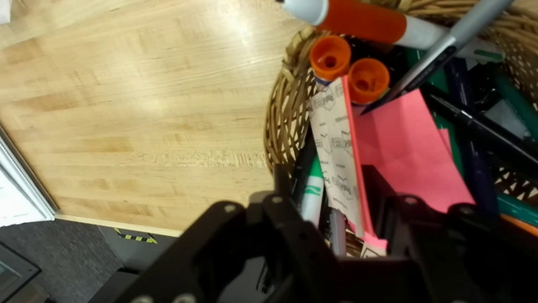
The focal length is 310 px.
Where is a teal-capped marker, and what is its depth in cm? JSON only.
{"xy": [311, 203], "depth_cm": 21.2}
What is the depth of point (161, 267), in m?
0.09
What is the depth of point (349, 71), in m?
0.15
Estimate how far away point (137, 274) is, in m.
3.33
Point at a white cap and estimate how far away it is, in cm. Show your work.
Pixel: (309, 14)
Opposite edges: (289, 12), (326, 12)
Span in the image = 326 - 289 = 37 px
True span ≈ 1.4 cm
Depth = focal length × true span / span in the image = 310 × 1.4 / 37 = 11.7 cm
